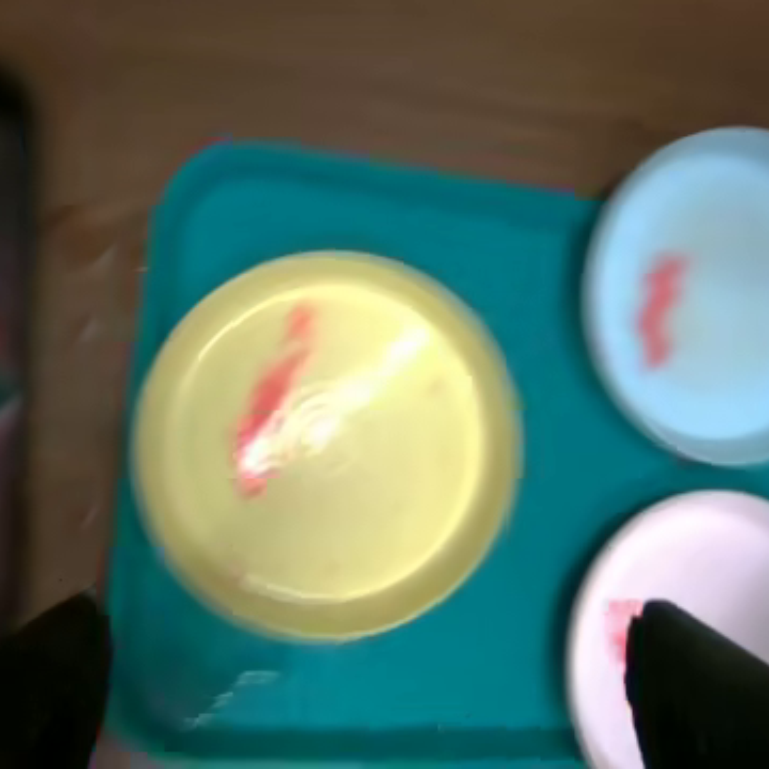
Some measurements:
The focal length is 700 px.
Input: Along the approach direction, how far must the gripper still advance to reach the plate located at x=330, y=430?
Output: 0.240 m
Input: Which way, and how far, should the hand shift sideways to be centered on the tray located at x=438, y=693?
Output: right: 0.035 m
Input: Teleop check: in the wrist view, should I jog up or down to line up with the tray, and how far?
Output: down: 0.230 m
Input: How much reach is still needed along the approach axis to get level with the tray?
Output: 0.183 m
Input: What left-right shift would put the TCP in line with the plate located at x=330, y=430?
Output: left: 0.022 m
